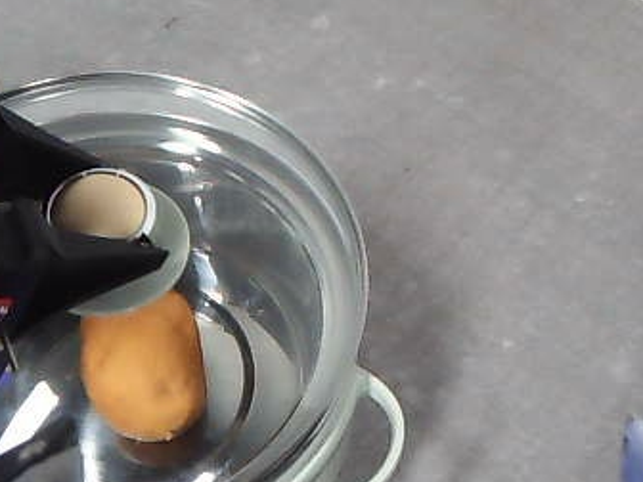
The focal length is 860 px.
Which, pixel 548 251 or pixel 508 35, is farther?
pixel 508 35

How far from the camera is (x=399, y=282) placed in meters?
0.580

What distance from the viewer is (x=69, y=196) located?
36.7 centimetres

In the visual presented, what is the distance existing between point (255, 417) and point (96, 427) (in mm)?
85

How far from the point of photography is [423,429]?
0.522m

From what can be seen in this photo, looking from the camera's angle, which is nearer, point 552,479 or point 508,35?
point 552,479

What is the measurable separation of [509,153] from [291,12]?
22.0 cm

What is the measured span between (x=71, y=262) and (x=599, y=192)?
1.395 ft

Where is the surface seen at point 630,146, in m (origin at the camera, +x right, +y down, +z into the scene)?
(0.236, -0.072, 0.655)

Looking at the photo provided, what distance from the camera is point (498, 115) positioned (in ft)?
2.189

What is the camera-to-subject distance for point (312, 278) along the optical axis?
0.443 meters

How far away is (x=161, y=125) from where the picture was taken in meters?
0.456

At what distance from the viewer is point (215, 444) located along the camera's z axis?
18.39 inches

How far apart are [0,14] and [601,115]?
48.0 centimetres

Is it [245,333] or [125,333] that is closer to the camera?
[125,333]

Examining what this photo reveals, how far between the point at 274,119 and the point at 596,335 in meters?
0.267

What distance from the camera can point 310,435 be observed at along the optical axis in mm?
377

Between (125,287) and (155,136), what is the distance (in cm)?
11.6

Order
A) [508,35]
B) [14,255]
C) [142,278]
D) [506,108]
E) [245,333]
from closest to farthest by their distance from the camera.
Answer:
1. [14,255]
2. [142,278]
3. [245,333]
4. [506,108]
5. [508,35]

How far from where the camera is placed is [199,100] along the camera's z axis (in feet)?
1.478

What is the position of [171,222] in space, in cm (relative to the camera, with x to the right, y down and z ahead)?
(-6.7, -0.8, 38.8)

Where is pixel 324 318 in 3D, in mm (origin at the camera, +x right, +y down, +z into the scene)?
(1, 38, 423)

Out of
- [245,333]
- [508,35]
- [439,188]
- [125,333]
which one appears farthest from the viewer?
[508,35]
